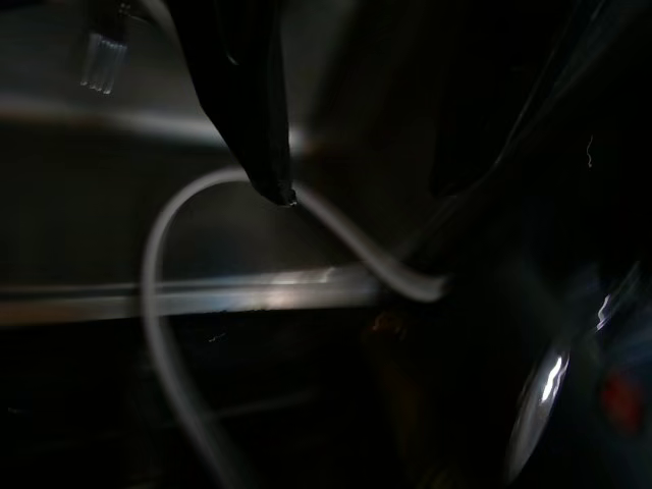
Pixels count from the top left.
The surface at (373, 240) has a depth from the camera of 43.0 centimeters.
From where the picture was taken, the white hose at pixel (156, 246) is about 35.3 centimeters away.
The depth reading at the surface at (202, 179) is 39.5 centimeters.
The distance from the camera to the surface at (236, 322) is 39.9 centimeters.
